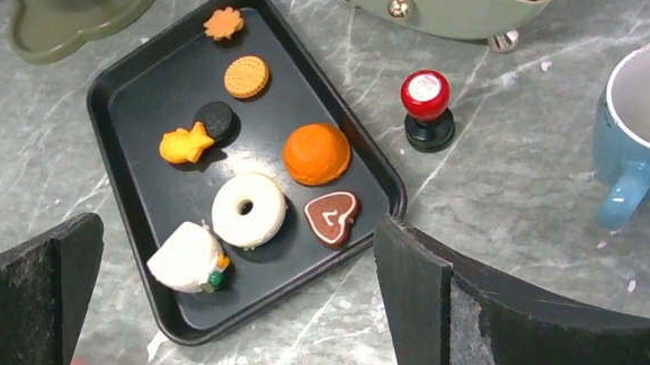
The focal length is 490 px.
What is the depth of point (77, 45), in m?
0.65
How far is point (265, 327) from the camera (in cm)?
41.1
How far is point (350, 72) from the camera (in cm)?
48.3
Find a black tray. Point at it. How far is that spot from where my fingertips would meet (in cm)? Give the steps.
Where the fingertips would meet: pixel (236, 227), depth: about 14.9 cm
Black tray: pixel (149, 94), depth: about 56.8 cm
Forward = object depth - fingertip depth = 56.8 - 14.9 = 41.9 cm
Right of the fingertips: about -11.8 cm
Down from the fingertips: about -10.2 cm
Total distance = sqrt(forward^2 + right^2 + down^2) = sqrt(41.9^2 + (-11.8)^2 + (-10.2)^2) = 44.7 cm
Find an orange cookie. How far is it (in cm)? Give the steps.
Position in the image: (248, 71)
Opposite edges: (230, 94), (263, 61)
Size in the image = sqrt((263 - 230)^2 + (94 - 61)^2) = 47 px
Physical size: about 4.8 cm
Depth = focal length * physical size / size in the image = 490 * 4.8 / 47 = 50.0 cm
